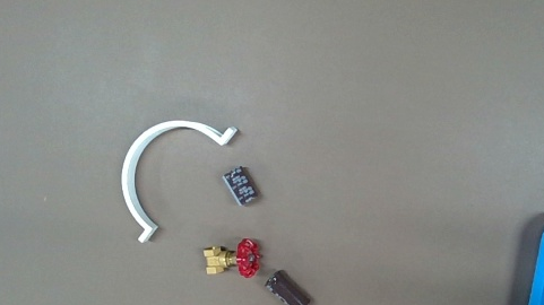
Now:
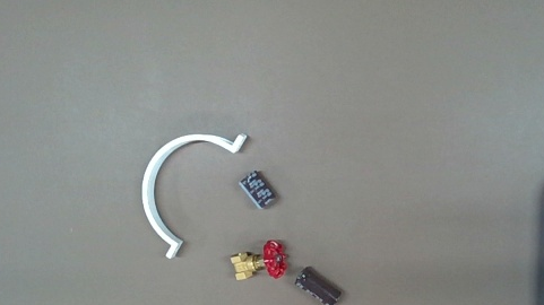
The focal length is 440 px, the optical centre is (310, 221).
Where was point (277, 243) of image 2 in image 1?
[253, 242]
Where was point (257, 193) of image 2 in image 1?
[239, 190]
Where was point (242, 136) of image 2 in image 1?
[232, 129]
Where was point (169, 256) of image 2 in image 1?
[141, 240]
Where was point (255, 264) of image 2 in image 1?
[227, 261]
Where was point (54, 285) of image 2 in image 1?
[20, 252]
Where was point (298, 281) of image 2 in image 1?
[268, 284]
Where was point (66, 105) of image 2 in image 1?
[55, 70]
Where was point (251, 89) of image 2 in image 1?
[248, 83]
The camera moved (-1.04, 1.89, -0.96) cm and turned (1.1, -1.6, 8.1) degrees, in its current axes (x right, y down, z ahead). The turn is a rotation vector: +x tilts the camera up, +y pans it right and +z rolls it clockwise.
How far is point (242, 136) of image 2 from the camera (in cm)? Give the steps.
In image 1: (232, 129)
Lens distortion: small
With the camera's turn undone = (232, 129) rotated by (-1.1, 1.6, -8.1) degrees = (233, 149)
Disparity in y = 149 - 136 = 13 px
Pixels from centre = 149 - 221 = -72 px
Depth = (focal length * move down - pixels from centre * move ahead) / disparity = (440 * 1.89 - (-72) * (-0.96)) / 13 = (831.6 - 69.12) / 13 = 762.48 / 13 = 58.7 cm
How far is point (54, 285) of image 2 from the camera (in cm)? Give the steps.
In image 1: (20, 252)
Lens distortion: small
With the camera's turn undone = (20, 252) rotated by (-1.1, 1.6, -8.1) degrees = (44, 299)
Disparity in y = 299 - 285 = 14 px
Pixels from centre = 299 - 221 = 78 px
Depth = (focal length * move down - pixels from centre * move ahead) / disparity = (440 * 1.89 - 78 * (-0.96)) / 14 = (831.6 - (-74.88)) / 14 = 906.48 / 14 = 64.7 cm
